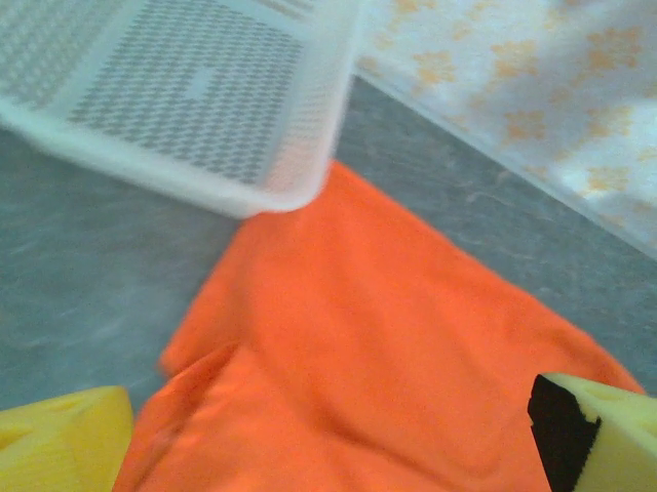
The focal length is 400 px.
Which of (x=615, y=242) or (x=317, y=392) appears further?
(x=615, y=242)

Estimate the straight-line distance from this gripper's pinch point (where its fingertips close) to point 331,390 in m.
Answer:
0.25

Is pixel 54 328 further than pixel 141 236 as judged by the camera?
No

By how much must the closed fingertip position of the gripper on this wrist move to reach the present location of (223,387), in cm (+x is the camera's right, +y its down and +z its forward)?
(-7.7, 7.2, 21.0)

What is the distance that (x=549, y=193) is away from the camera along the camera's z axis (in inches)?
21.77

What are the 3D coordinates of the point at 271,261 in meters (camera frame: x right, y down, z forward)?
(-0.047, 0.013, 0.362)

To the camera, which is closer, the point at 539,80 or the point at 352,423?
the point at 352,423

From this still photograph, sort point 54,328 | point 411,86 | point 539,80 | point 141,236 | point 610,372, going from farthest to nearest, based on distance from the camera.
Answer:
point 411,86, point 539,80, point 610,372, point 141,236, point 54,328

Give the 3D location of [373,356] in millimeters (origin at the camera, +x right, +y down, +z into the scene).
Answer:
(44, 96, 356)

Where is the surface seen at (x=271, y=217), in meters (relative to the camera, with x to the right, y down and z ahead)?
(-0.048, -0.027, 0.376)

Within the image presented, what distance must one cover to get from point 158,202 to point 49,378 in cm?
16.1

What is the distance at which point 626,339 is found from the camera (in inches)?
19.38

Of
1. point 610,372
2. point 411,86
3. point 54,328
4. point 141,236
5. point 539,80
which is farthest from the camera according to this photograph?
point 411,86

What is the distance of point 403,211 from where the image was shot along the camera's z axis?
1.442ft

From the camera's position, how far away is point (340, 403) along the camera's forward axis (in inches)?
12.91

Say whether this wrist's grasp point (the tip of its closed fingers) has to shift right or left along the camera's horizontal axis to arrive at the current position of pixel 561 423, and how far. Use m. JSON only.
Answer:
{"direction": "right", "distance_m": 0.047}

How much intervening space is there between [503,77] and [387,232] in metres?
0.25

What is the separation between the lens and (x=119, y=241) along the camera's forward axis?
33.5 centimetres

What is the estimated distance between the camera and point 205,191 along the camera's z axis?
0.876 feet

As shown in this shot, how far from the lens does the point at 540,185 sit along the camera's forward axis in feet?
1.81

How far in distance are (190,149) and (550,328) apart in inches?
16.52

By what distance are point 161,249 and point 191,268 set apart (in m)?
0.03

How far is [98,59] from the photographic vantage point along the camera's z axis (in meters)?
0.39

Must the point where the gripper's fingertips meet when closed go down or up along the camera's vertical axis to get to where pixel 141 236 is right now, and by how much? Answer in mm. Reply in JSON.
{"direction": "up", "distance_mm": 44}

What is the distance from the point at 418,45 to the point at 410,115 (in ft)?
0.27

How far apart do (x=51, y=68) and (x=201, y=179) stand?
0.20m

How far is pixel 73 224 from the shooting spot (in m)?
0.33
